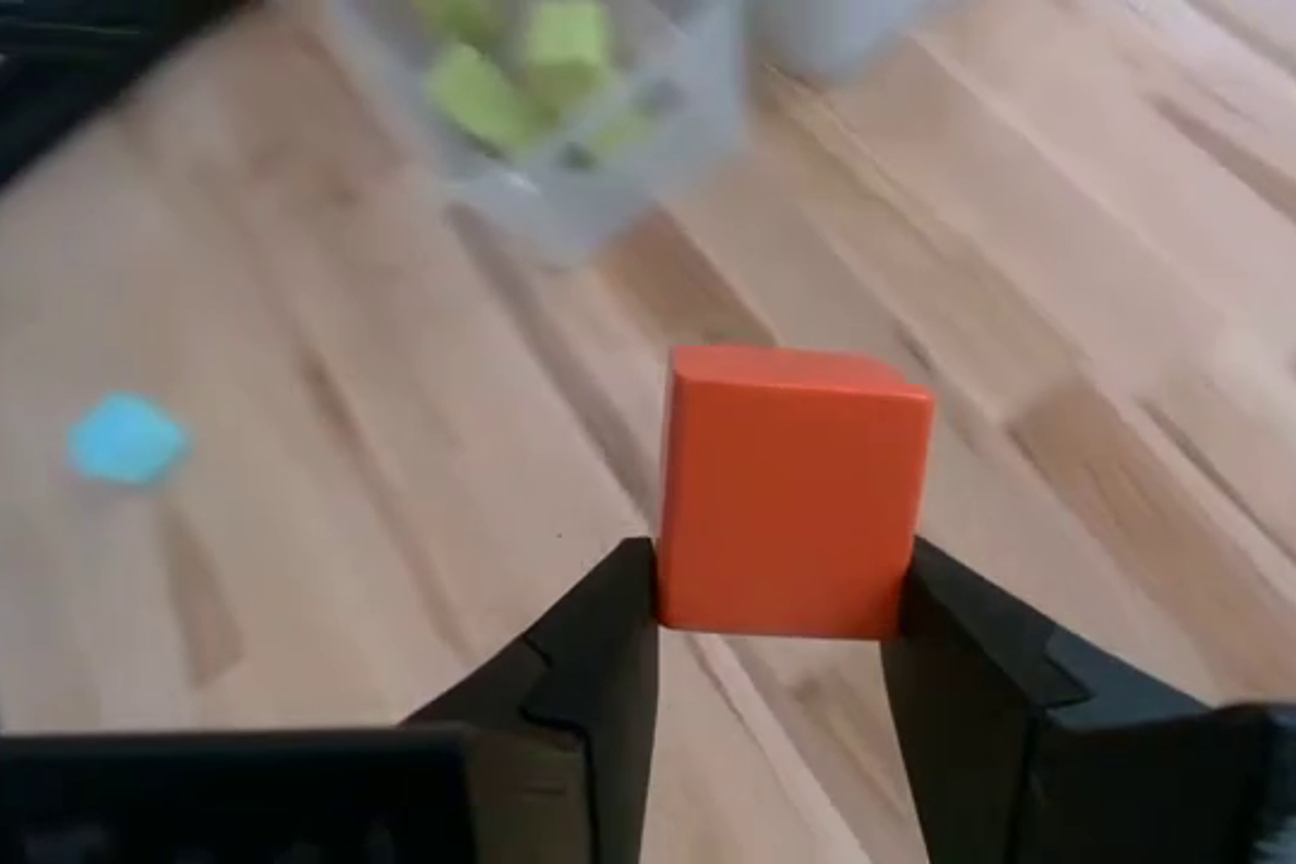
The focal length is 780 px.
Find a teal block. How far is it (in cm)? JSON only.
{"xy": [130, 442], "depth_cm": 37.4}
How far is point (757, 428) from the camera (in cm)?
8.8
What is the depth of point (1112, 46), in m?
0.33
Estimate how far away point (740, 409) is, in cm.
8.8
